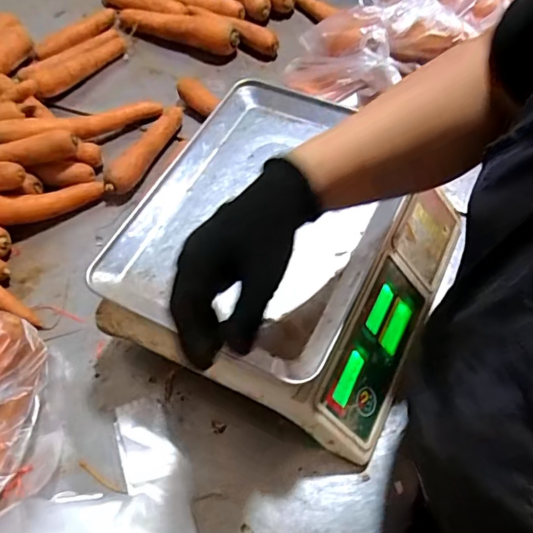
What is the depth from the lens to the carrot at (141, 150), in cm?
70.2
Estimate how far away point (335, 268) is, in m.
0.49
